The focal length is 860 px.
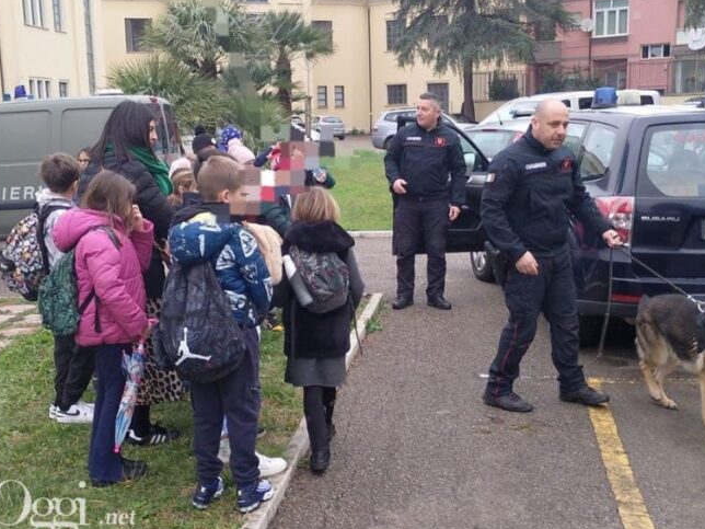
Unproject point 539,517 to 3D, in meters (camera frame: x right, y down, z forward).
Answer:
(0.86, 1.17, 4.04)

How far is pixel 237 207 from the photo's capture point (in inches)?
152

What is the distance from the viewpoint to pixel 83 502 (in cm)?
398

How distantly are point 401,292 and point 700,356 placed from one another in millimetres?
3331

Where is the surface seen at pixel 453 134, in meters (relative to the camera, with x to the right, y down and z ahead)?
(0.89, -1.16, 7.67)

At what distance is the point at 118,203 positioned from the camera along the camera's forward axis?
4010 mm

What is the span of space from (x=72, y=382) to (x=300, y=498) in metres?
1.54

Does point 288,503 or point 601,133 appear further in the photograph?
point 601,133

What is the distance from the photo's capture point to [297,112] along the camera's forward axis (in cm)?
1880

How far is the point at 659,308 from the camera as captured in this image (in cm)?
542

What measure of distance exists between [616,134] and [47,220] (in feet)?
12.8

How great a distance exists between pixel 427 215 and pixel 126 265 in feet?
13.2

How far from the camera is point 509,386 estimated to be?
5463 millimetres

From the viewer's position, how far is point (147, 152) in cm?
452

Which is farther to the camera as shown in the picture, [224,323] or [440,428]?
[440,428]

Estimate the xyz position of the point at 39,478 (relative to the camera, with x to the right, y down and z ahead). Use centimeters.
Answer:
(-155, 106, 423)

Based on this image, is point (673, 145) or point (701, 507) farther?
point (673, 145)

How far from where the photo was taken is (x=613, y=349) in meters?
6.72

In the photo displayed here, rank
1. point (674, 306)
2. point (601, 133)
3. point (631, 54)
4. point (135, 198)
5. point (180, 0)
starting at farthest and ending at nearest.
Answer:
point (631, 54), point (180, 0), point (601, 133), point (674, 306), point (135, 198)

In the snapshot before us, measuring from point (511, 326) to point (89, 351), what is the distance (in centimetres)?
249

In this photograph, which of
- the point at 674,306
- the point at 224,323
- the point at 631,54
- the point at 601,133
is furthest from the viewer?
the point at 631,54

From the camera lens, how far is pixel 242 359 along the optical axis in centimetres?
381

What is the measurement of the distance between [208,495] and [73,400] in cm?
143
